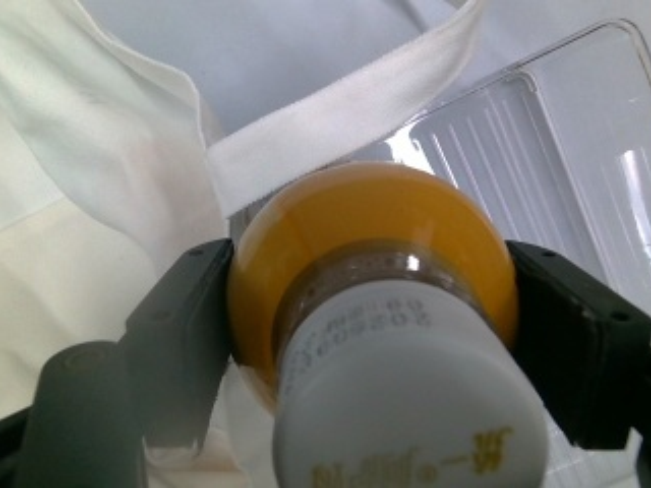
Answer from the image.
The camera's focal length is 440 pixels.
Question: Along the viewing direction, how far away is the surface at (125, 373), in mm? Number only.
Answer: 65

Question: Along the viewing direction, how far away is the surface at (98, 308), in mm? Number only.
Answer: 252

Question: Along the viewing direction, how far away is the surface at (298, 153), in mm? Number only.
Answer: 149

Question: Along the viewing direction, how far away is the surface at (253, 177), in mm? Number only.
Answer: 150

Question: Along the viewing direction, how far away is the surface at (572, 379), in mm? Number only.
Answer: 76

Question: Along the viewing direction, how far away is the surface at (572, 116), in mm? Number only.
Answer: 235

